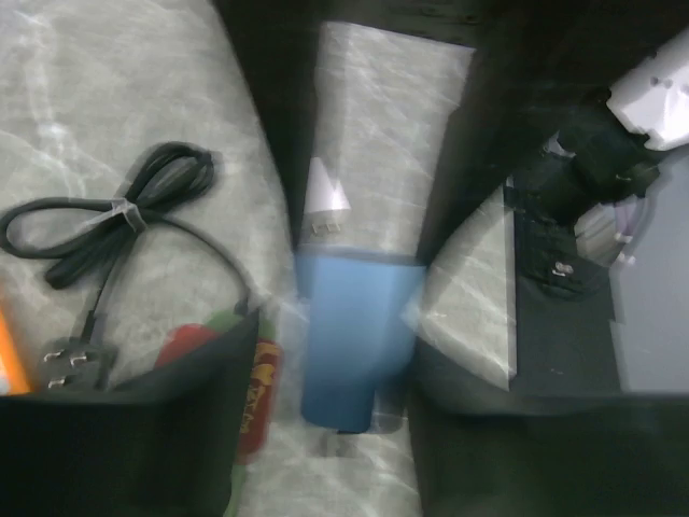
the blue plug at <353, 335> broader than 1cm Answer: Yes.
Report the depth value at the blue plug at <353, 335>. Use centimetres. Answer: I'd say 10.0cm.
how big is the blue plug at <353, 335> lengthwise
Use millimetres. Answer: Around 44mm long.
